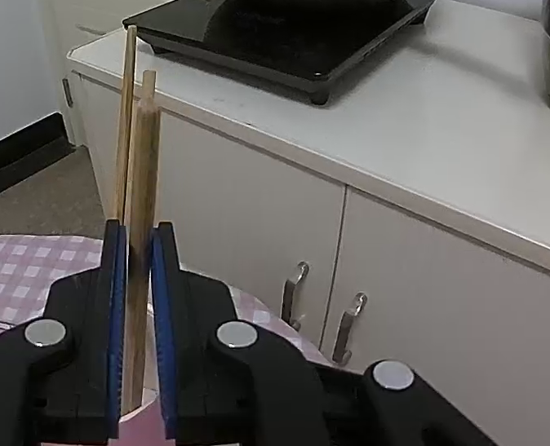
Question: Tell me the distance from the camera to the surface at (x=289, y=391).
1: 8 centimetres
2: 4 centimetres
3: 5 centimetres
Answer: 1: 8 centimetres

Question: Is the surface at (x=56, y=419) at less than 14 centimetres from the camera?
1: No
2: Yes
Answer: 2: Yes

Question: From this vantage point, how far off is the surface at (x=312, y=266)?
1: 49 centimetres
2: 23 centimetres
Answer: 1: 49 centimetres

Question: Which has the larger depth value, the surface at (x=5, y=124) or the surface at (x=516, y=248)?
1: the surface at (x=5, y=124)
2: the surface at (x=516, y=248)
Answer: 1: the surface at (x=5, y=124)

Question: Between the surface at (x=337, y=247) and the surface at (x=516, y=248), how far is it?
1: 37 centimetres
2: 17 centimetres
Answer: 2: 17 centimetres

